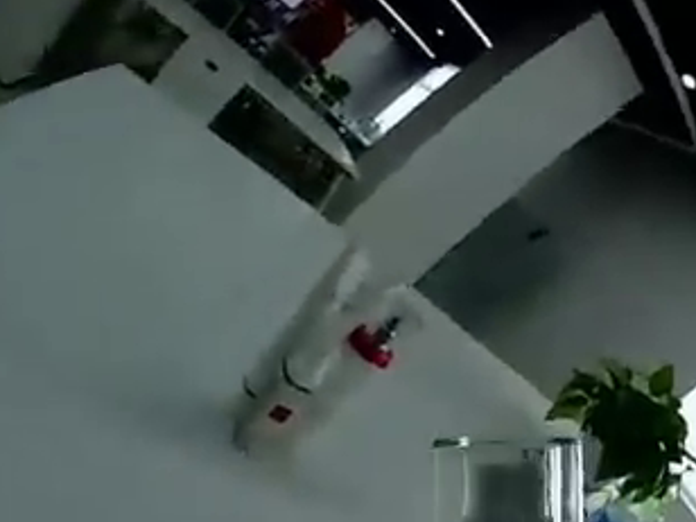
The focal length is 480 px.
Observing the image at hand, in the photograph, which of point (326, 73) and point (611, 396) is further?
point (326, 73)

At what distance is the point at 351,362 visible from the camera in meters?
0.377

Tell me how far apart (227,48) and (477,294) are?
98.45 inches

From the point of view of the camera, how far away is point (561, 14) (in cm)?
263.0

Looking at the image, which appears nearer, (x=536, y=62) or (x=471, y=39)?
(x=536, y=62)

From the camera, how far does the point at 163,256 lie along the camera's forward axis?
51.5cm

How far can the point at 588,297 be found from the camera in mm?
2829

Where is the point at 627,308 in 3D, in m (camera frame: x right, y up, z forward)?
(1.710, -0.239, 2.590)

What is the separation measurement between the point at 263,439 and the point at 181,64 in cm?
211.5

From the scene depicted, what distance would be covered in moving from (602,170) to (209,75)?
2917 millimetres

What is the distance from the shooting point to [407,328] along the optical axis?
39.1cm

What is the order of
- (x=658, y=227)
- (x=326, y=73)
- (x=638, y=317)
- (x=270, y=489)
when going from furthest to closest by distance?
(x=326, y=73)
(x=658, y=227)
(x=638, y=317)
(x=270, y=489)

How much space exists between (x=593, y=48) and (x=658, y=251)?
1.421 metres

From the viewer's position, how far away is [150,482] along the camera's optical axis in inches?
10.89

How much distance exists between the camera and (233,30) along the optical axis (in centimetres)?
383.5

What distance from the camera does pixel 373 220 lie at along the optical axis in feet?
9.577

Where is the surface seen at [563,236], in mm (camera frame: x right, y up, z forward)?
(1549, 228, 3261)

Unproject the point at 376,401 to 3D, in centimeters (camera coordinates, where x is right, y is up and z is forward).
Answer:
(3.5, -18.3, 60.9)

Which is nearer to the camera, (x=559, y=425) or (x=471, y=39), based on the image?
(x=559, y=425)

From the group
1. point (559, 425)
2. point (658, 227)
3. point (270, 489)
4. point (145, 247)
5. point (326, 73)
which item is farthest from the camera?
point (326, 73)

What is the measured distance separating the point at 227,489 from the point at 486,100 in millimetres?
2701

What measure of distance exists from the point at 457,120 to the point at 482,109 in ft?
0.529

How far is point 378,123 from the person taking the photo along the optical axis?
19.115ft
